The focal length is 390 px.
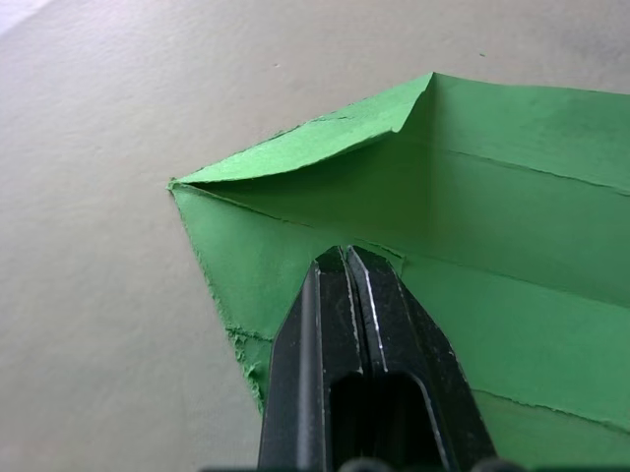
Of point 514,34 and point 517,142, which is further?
point 514,34

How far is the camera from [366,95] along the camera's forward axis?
5.38 inches

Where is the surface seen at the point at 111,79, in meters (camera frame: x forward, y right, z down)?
(0.139, -0.074, -0.056)

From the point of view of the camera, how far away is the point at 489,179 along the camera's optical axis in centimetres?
11.4

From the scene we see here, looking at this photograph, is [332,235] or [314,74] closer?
[332,235]

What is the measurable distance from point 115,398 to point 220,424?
2.5 cm

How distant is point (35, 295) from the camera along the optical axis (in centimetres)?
9.8

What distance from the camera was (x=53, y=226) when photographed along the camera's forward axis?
0.356ft

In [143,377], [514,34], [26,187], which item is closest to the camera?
[143,377]

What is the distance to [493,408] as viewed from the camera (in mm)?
84

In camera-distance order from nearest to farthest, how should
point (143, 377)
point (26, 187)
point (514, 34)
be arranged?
1. point (143, 377)
2. point (26, 187)
3. point (514, 34)

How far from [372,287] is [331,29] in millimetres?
125

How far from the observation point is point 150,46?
5.84 inches

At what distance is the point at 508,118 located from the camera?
5.00 inches

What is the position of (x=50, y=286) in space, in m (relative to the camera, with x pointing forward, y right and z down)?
(0.099, -0.068, 0.013)

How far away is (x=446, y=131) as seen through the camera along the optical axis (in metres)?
0.123

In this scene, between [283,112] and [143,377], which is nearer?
[143,377]

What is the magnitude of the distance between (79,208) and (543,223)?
5.21 inches

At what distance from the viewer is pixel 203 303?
3.84 inches

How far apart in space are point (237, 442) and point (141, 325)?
1.43 inches

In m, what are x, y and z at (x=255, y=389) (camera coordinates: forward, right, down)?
(0.086, -0.013, 0.034)

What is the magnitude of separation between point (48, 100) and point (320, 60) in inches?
3.83
